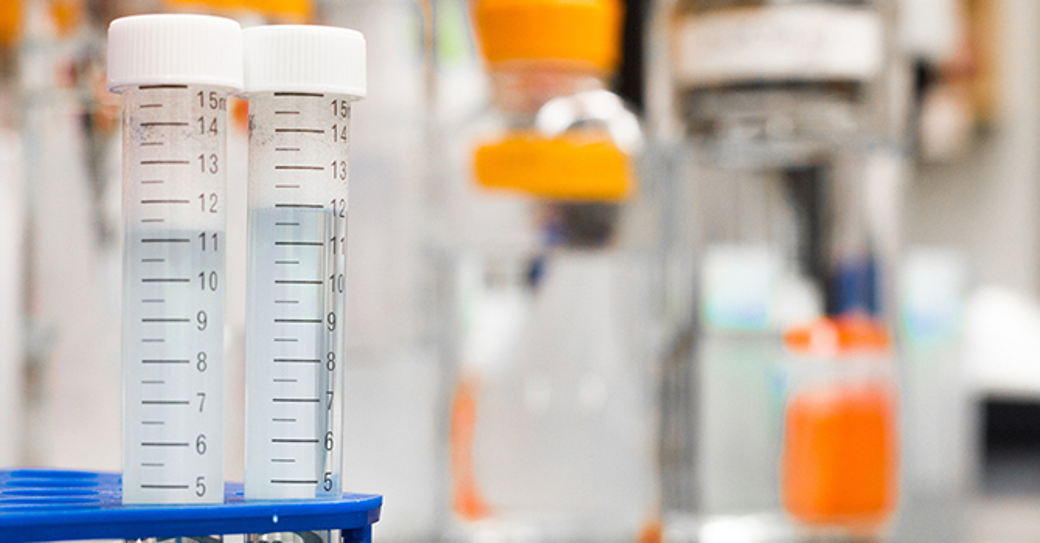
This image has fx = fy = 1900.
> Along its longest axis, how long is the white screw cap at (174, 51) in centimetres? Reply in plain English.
About 2.2 centimetres.
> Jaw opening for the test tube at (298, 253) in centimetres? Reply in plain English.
Best guess: 1.6 centimetres.
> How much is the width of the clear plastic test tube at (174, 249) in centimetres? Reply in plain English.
I'd put it at 1.7 centimetres.
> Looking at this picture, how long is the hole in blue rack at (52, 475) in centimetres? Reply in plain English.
Maybe 1.6 centimetres.
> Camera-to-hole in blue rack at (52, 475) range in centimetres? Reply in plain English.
Close to 34.6 centimetres.
